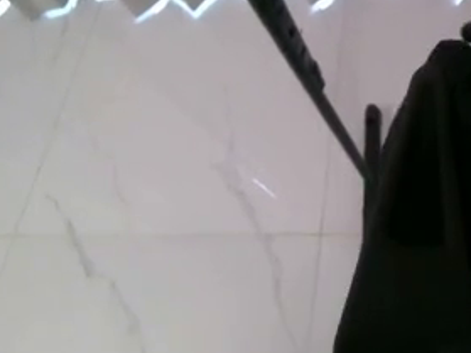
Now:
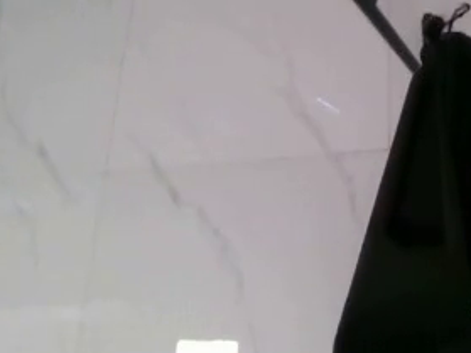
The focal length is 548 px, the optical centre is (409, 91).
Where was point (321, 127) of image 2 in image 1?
[254, 207]
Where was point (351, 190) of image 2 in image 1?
[277, 274]
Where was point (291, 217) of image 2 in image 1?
[210, 298]
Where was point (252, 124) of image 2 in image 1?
[183, 197]
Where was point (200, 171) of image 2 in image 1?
[119, 243]
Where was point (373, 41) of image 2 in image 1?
[316, 126]
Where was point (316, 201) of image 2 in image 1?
[239, 284]
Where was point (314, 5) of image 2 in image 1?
[262, 86]
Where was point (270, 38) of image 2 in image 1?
[214, 113]
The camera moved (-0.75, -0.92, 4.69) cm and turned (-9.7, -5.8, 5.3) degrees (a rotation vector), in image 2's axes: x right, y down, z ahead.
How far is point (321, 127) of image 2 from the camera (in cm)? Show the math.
In image 1: (254, 207)
Lens distortion: small
With the camera's turn undone = (254, 207) rotated by (9.7, 5.8, -5.3) degrees = (322, 122)
Parallax in y = 122 - 127 = -5 px, too small to triangulate
Depth ≈ 131.1 cm
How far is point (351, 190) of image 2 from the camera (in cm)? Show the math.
In image 1: (277, 274)
Lens distortion: small
With the camera's turn undone = (277, 274) rotated by (9.7, 5.8, -5.3) degrees = (351, 181)
Parallax in y = 181 - 190 = -9 px, too small to triangulate
Depth ≈ 124.4 cm
